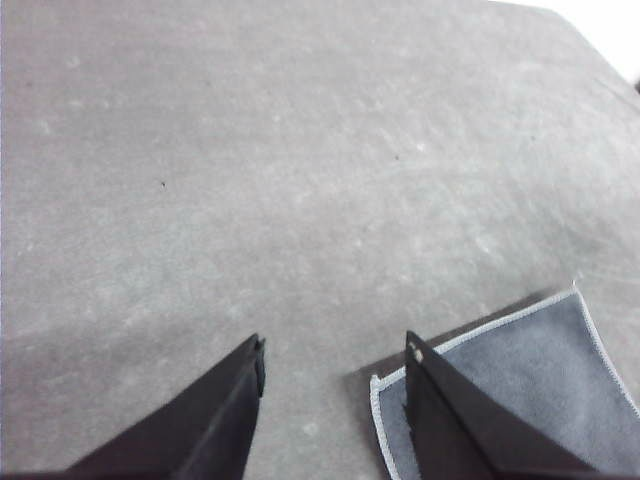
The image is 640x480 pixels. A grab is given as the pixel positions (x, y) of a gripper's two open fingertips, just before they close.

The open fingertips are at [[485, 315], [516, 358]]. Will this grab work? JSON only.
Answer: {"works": false, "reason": "off_balance"}

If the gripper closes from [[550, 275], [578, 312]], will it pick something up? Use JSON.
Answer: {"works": false, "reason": "finger_hits_object"}

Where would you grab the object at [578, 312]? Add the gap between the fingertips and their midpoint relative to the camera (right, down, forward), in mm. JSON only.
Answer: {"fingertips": [[527, 293], [540, 326]], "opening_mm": 32, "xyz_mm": [182, 64, 414]}

